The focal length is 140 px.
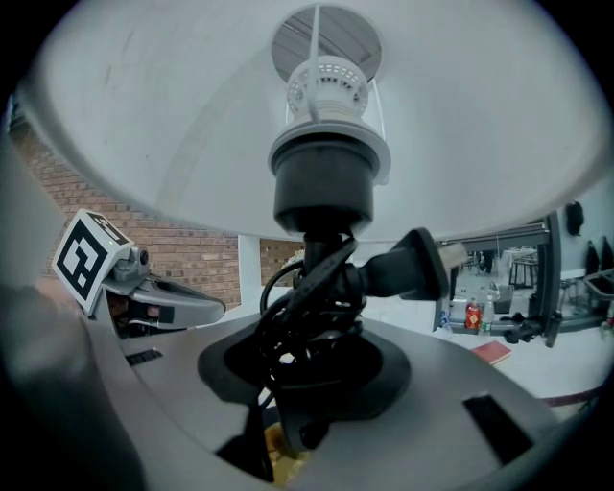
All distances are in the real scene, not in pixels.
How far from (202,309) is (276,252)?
121.6cm

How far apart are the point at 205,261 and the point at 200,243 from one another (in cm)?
14.3

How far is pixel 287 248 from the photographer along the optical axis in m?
1.397

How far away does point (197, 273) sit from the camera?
90.2 centimetres

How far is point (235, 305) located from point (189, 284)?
1.279 feet

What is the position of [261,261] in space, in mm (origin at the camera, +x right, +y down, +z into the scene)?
(-410, 159, 1225)

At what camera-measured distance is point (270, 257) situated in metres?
1.280

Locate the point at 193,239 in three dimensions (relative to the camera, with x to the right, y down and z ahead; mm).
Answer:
(-848, -28, 907)

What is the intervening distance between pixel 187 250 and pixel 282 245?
79.9 centimetres

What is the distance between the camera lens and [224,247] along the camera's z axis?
3.422ft

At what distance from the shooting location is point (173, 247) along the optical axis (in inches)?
31.94

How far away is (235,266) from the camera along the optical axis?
1084 mm

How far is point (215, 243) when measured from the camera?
39.53 inches

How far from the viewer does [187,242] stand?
87.8cm

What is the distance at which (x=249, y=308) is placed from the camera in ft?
2.740

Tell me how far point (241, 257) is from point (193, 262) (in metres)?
0.404

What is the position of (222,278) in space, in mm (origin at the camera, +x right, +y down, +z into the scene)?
(-667, 275, 1010)
